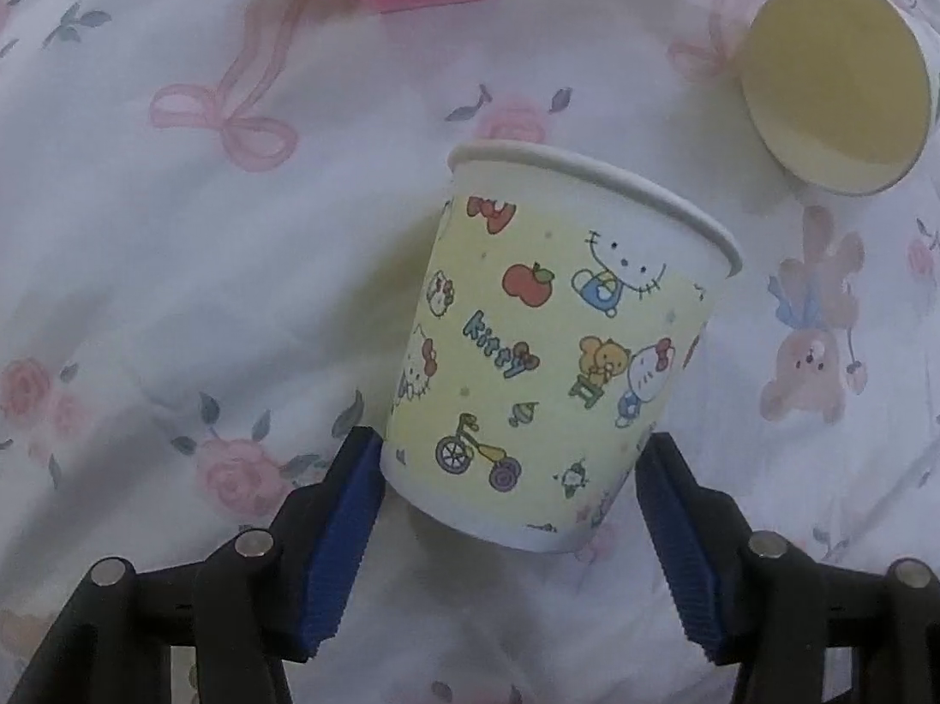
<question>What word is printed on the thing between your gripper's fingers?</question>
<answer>The word "kitty"</answer>
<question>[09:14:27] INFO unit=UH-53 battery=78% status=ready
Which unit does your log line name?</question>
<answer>The log line names unit UH-53.</answer>
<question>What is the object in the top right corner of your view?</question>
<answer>It is a cup, with its open end and plain inside showing.</answer>
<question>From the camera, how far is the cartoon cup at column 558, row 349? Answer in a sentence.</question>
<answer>It's about 8.9 centimetres away.</answer>
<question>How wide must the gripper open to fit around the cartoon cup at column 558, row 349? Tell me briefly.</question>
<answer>5.3 centimetres, roughly.</answer>
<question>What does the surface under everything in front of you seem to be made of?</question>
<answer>It seems to be made of soft fabric.</answer>
